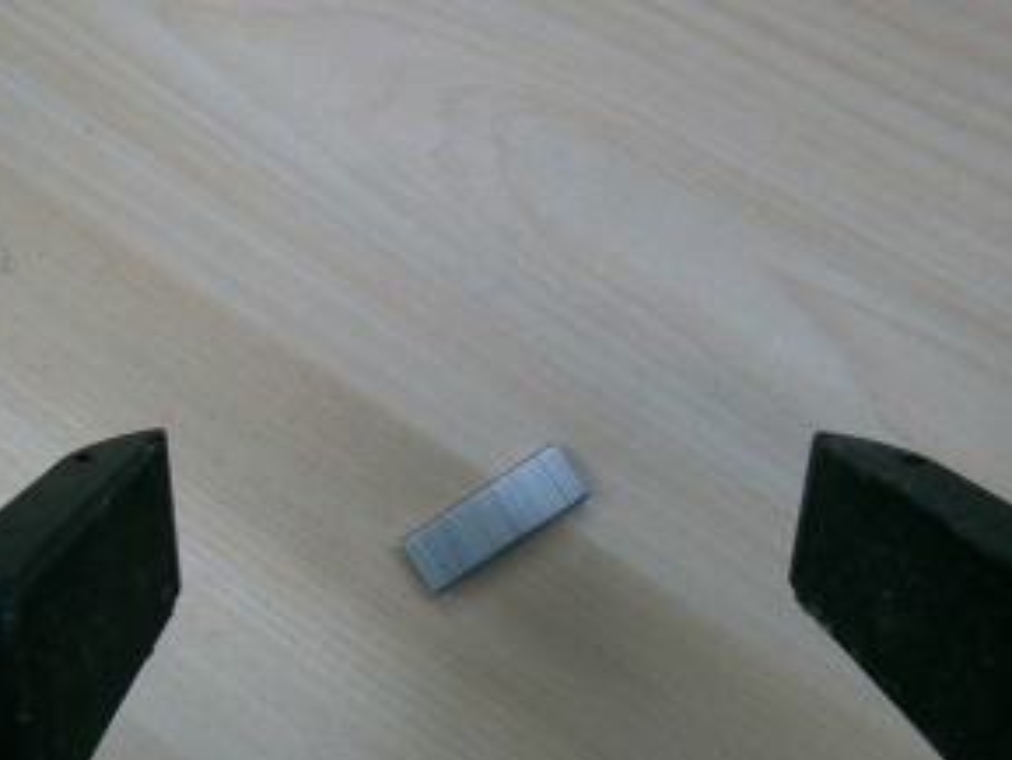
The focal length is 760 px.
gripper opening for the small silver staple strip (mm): 12
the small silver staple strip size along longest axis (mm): 37
